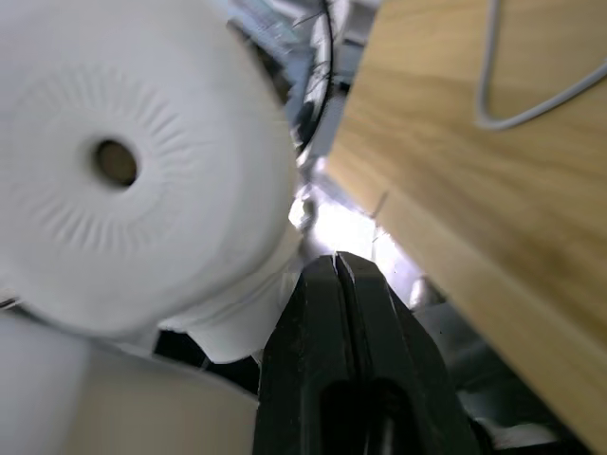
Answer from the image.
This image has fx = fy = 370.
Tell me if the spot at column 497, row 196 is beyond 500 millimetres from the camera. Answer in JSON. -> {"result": false}
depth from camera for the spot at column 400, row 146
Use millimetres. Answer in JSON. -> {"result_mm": 502}
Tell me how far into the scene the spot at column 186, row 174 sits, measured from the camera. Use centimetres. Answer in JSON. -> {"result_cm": 6.4}
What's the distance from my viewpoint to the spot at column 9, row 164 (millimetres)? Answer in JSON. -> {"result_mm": 65}
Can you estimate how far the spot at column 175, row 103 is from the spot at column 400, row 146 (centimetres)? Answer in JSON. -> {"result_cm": 47.5}
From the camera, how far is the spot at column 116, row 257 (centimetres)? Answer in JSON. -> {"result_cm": 6.6}
